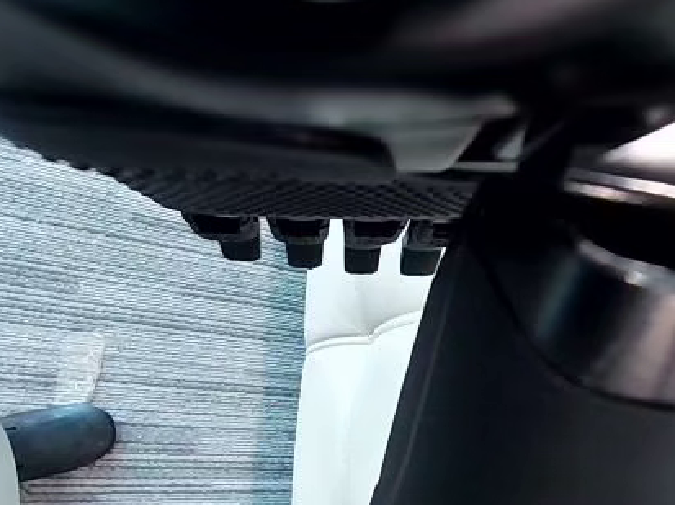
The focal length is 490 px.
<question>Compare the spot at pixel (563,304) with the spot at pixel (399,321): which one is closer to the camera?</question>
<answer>the spot at pixel (563,304)</answer>
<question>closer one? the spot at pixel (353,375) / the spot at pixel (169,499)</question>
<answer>the spot at pixel (353,375)</answer>
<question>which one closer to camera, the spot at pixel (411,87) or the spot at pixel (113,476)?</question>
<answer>the spot at pixel (411,87)</answer>
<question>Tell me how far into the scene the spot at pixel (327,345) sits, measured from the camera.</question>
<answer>50.5 cm</answer>
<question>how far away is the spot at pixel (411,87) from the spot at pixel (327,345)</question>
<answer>47.1 cm</answer>
